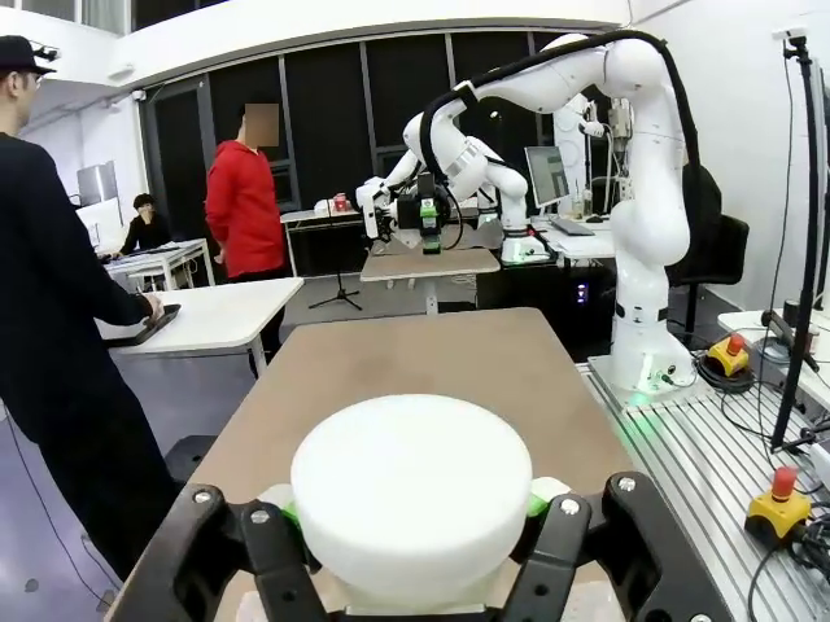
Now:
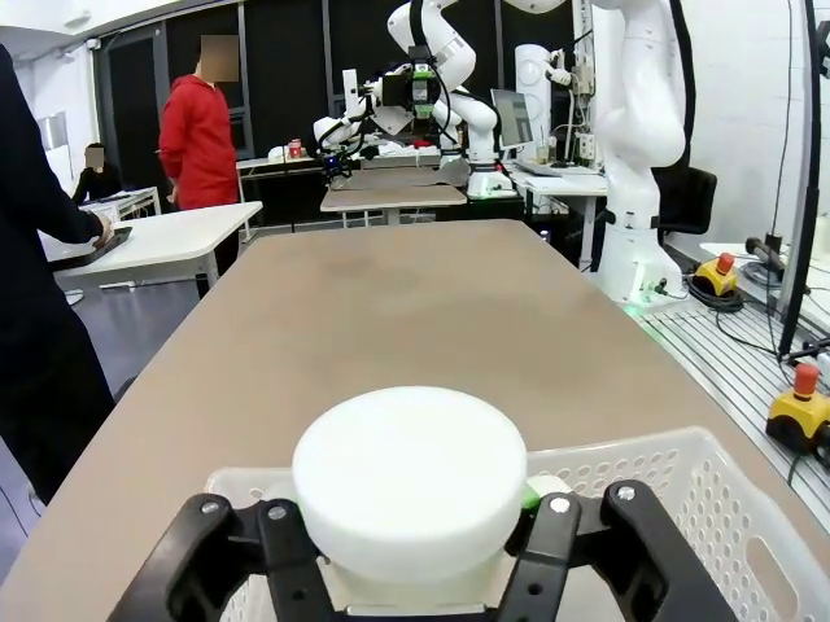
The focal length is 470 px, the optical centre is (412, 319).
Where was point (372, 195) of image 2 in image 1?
[410, 261]
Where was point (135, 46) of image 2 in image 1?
[180, 97]
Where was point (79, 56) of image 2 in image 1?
[125, 106]
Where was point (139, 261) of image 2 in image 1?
[188, 345]
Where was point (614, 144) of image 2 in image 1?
[624, 239]
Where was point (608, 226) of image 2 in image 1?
[619, 318]
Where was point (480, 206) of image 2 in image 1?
[514, 271]
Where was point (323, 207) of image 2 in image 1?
[363, 277]
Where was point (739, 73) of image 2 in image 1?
[770, 114]
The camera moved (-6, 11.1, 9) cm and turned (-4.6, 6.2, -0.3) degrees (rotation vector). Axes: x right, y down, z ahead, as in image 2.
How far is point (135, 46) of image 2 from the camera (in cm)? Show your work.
Match in image 1: (180, 97)
Lens distortion: too large to triangulate
Estimated depth ~ 375.1 cm
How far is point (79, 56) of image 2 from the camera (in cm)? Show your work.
Match in image 1: (125, 106)
Lens distortion: too large to triangulate
Estimated depth ~ 354.5 cm
